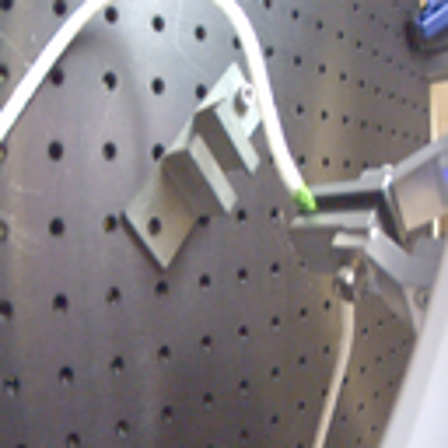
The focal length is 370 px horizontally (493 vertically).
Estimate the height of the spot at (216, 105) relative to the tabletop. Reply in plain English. Relative to the tabletop, the height of the spot at (216, 105) is 2.5 centimeters.
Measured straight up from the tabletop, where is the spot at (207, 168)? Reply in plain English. The spot at (207, 168) is 2.8 centimeters above the tabletop.
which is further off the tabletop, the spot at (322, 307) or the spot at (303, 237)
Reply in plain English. Of the spot at (322, 307) and the spot at (303, 237), the spot at (303, 237) is higher.
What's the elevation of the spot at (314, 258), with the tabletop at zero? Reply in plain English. Measured up from the tabletop, the spot at (314, 258) is at 7.3 centimeters.
